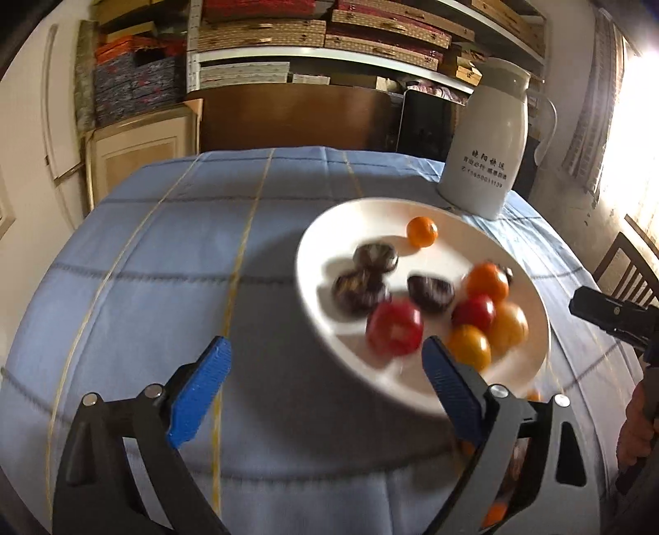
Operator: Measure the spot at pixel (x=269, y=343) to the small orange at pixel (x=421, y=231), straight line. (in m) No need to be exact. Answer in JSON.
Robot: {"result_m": 0.20}
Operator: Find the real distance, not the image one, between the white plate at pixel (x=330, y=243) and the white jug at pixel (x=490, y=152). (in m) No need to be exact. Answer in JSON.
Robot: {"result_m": 0.32}
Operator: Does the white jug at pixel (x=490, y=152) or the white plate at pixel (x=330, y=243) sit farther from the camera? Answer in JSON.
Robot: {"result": "white jug"}
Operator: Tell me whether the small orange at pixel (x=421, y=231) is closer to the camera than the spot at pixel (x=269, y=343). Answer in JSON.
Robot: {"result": false}
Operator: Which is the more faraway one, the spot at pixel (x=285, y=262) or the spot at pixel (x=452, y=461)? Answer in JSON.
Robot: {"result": "spot at pixel (x=285, y=262)"}
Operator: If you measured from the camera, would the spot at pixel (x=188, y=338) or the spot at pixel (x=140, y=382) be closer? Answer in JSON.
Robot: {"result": "spot at pixel (x=140, y=382)"}
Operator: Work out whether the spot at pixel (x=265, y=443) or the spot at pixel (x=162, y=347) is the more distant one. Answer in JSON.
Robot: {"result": "spot at pixel (x=162, y=347)"}
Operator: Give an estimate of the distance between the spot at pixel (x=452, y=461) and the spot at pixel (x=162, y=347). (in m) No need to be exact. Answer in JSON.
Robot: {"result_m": 0.23}
